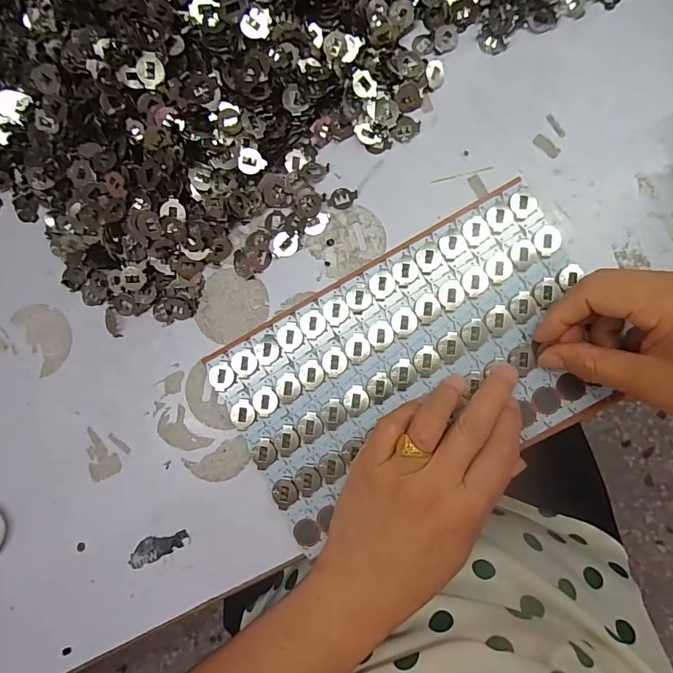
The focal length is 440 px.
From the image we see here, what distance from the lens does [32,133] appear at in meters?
0.31

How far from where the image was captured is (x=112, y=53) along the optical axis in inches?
10.82

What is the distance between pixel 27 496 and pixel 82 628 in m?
0.10

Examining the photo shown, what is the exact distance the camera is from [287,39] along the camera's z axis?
29.3 centimetres

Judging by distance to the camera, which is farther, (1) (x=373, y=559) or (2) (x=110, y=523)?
(2) (x=110, y=523)

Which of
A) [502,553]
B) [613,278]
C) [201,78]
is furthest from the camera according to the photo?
[502,553]

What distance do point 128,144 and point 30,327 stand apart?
0.508 feet

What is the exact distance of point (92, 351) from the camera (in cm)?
31.9

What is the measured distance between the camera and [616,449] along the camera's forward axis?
3.247 ft

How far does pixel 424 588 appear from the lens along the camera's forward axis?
0.819ft

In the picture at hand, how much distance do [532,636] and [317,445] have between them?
16.9 cm

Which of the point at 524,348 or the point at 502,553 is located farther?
the point at 502,553

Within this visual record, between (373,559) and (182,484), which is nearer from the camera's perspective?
(373,559)

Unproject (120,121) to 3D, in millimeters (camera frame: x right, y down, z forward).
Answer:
(-141, -141, 286)

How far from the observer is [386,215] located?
0.31 meters

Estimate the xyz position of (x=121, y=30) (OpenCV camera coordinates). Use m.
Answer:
(-0.135, -0.192, 0.275)

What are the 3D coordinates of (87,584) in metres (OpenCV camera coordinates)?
(-0.176, 0.175, 0.308)

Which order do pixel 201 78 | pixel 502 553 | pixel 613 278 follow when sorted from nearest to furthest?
pixel 613 278 → pixel 201 78 → pixel 502 553

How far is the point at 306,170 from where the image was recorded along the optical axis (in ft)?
1.03

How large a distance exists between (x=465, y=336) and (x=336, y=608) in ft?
0.60

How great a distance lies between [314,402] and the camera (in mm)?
299

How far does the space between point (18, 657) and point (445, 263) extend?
1.340 ft

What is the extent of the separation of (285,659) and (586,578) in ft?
0.78
